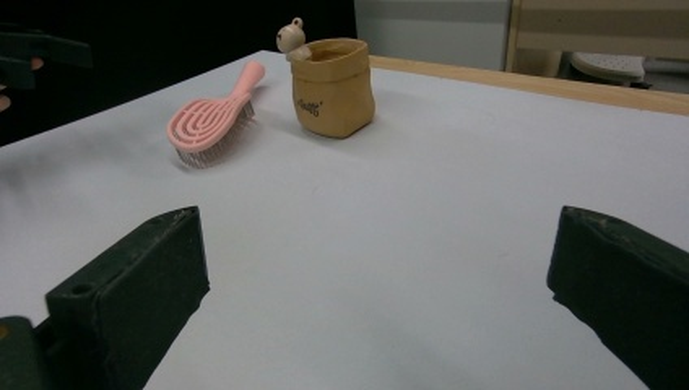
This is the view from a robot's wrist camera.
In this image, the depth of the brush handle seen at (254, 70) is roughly 0.48 metres.
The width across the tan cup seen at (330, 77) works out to 0.08 metres.
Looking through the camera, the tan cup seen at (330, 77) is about 0.31 metres away.
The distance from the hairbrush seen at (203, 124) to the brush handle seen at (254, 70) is 0.16 metres.
